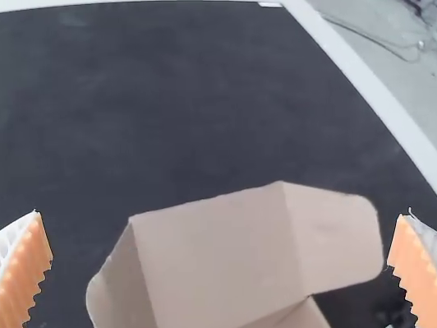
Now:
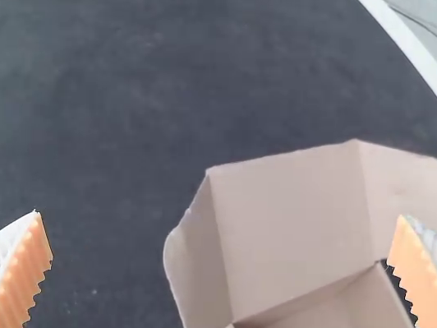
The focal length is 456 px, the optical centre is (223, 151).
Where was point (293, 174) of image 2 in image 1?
[217, 218]
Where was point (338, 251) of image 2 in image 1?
[267, 289]
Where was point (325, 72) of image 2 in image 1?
[267, 107]
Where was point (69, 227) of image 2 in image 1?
hidden
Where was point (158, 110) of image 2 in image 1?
[100, 152]
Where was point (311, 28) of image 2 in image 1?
[255, 62]
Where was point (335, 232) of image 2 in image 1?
[262, 270]
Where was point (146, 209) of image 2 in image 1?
[89, 248]
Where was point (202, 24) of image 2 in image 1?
[145, 63]
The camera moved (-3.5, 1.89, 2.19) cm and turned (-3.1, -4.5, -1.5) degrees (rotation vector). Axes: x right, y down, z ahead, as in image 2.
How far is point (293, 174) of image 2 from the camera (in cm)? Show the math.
In image 1: (217, 218)
Lens distortion: small
Corrected for the turn = (217, 218) rotated by (3.1, 4.5, 1.5) degrees = (251, 193)
Disparity in x = 251 − 293 = -42 px
Pixels from centre = 251 − 223 = 28 px
Depth = (focal length × move right − pixels from centre × move ahead) / disparity = (456 × (-3.5) − 28 × 2.19) / (-42) = (-1596 − 61.32) / (-42) = -1657.32 / (-42) = 39.5 cm
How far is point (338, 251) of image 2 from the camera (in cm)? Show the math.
In image 1: (267, 289)
Lens distortion: too large to triangulate
Estimated depth ≈ 40.1 cm
